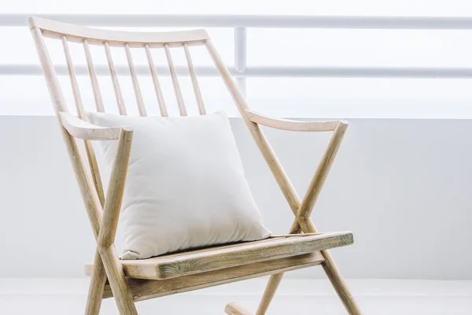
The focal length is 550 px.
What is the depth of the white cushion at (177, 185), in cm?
109.6
